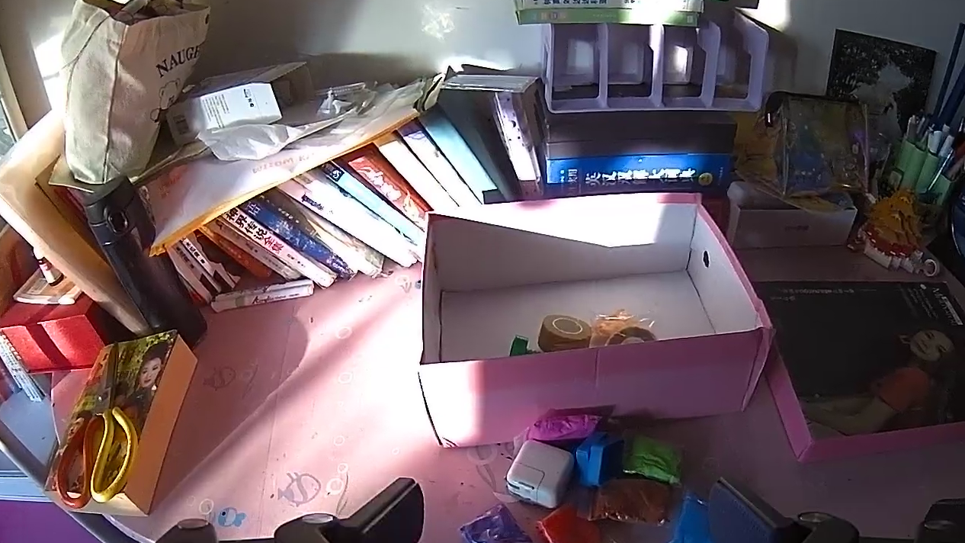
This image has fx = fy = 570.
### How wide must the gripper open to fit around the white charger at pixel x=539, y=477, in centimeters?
My estimate is 4.7 centimeters.

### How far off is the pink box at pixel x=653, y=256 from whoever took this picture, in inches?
24.5 inches or so.

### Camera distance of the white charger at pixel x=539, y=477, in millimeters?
438 millimeters or so.

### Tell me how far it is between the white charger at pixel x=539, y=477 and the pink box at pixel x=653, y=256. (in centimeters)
They're about 29.8 centimeters apart.

